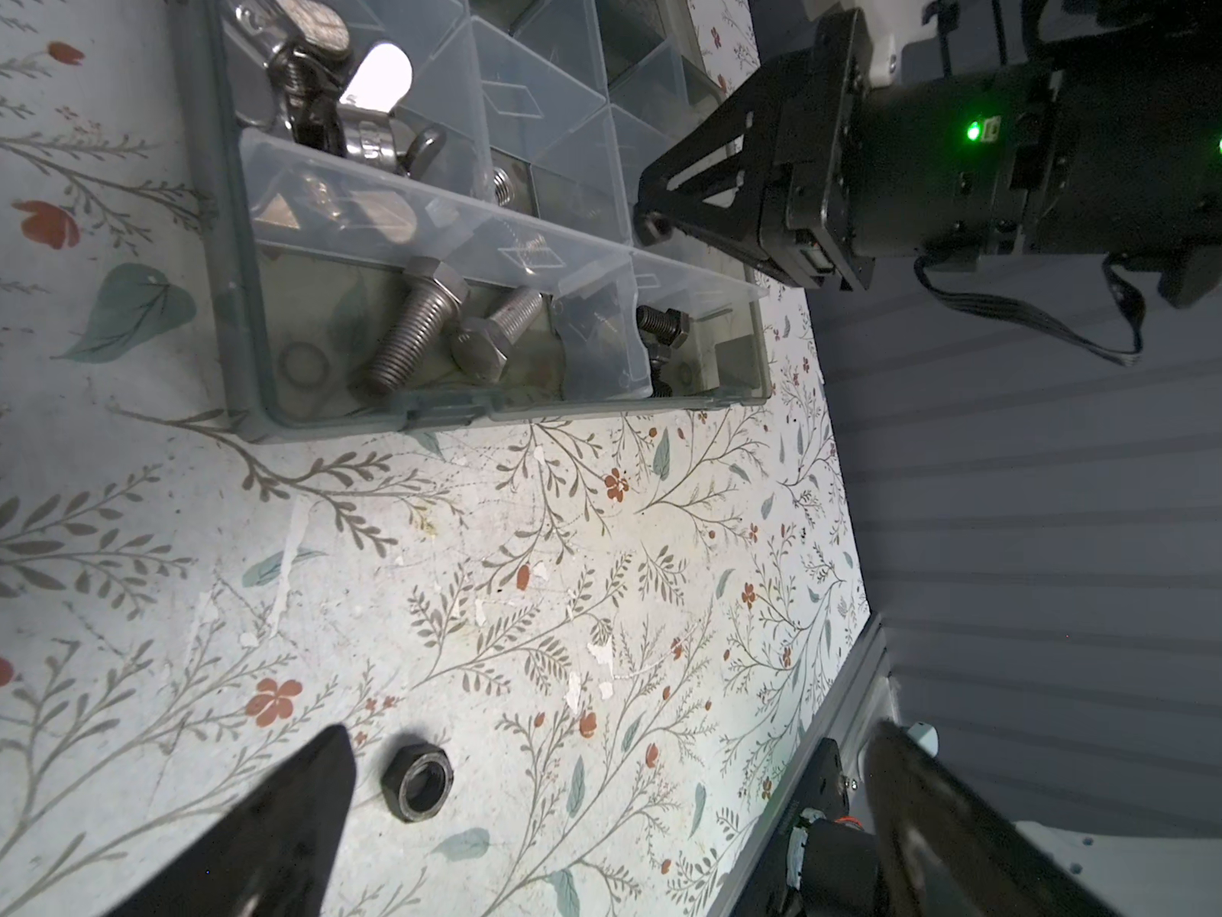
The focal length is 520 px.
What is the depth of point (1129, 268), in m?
0.167
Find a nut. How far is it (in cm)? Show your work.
Pixel: (417, 781)
Endpoints: (390, 764), (444, 799)
Size in pixels = √((444 - 390)² + (799 - 764)²) = 64 px
Real size ≈ 2.3 cm
Depth = focal length · real size / size in pixels = 520 · 2.3 / 64 = 18.7 cm
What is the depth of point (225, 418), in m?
0.159
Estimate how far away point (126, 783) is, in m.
0.134
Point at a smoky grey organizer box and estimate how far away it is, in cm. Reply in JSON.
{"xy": [524, 100], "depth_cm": 21.9}
